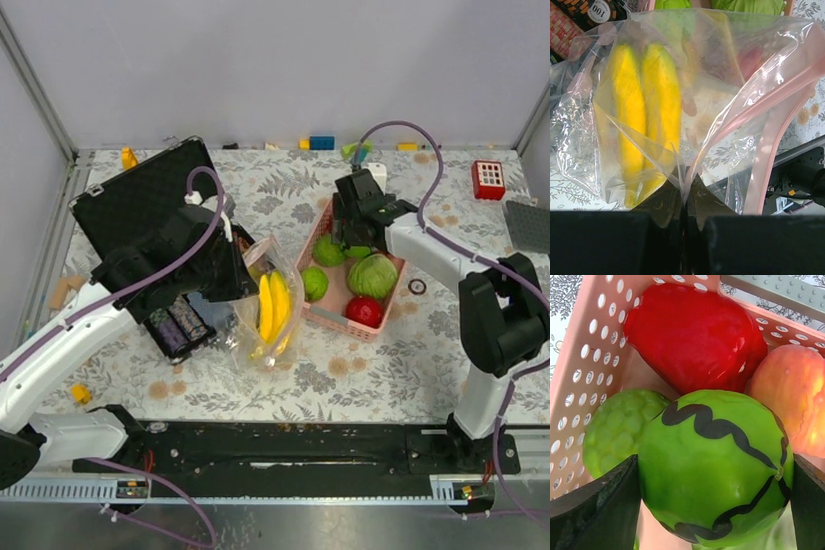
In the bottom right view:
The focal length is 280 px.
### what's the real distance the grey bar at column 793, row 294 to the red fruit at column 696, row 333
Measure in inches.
2.2

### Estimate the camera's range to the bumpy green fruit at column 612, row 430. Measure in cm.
16.2

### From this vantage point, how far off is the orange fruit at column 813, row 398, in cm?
16.0

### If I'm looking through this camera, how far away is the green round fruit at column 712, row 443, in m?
0.105

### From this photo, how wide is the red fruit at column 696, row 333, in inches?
3.2

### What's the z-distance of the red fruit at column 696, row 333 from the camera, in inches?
6.3

